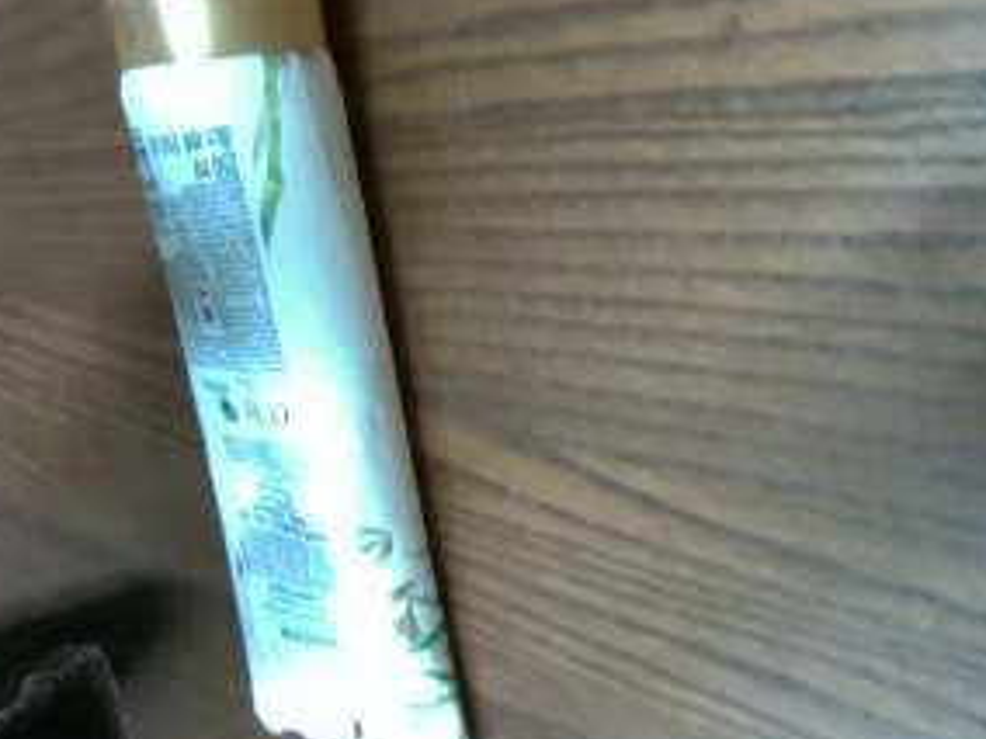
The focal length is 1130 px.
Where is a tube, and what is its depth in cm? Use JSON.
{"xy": [234, 109], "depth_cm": 25.4}
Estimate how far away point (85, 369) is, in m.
0.35
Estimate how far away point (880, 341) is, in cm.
22.9
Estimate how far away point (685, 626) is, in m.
0.26
